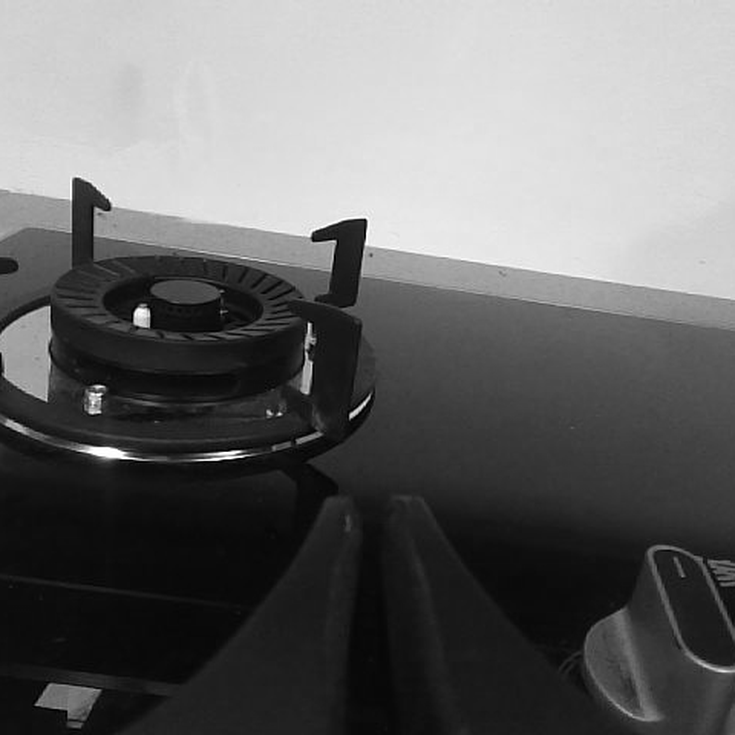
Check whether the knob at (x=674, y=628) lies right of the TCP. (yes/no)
yes

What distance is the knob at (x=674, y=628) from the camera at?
0.177 m

